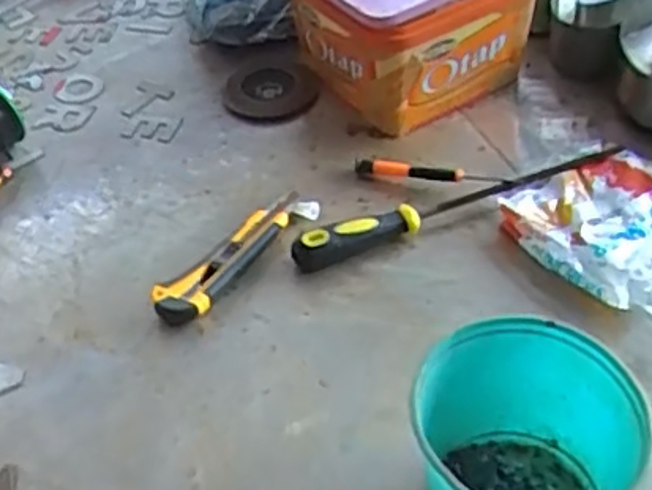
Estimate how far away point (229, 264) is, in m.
0.718
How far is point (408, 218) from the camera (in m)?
0.745
